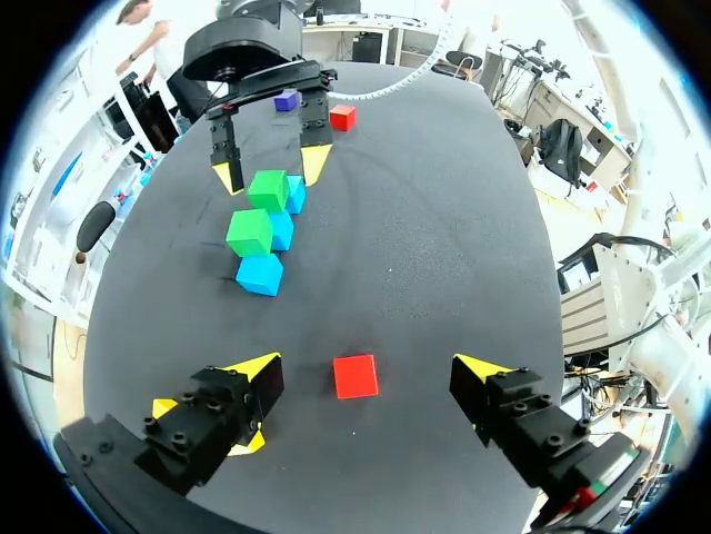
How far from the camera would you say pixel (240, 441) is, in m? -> 0.056
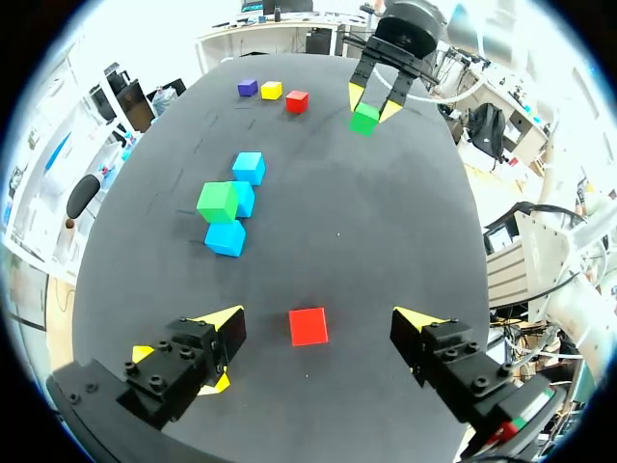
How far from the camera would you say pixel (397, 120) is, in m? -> 0.321
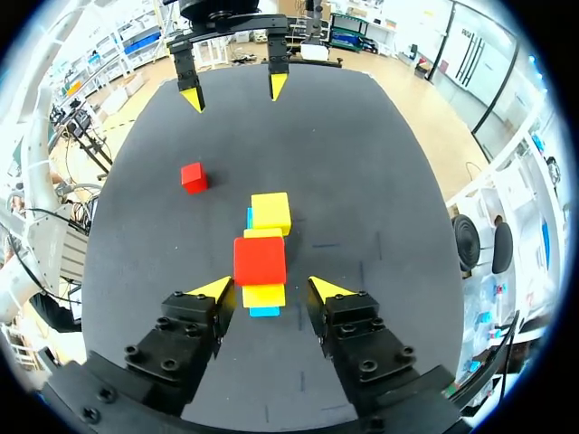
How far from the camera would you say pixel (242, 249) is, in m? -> 0.109
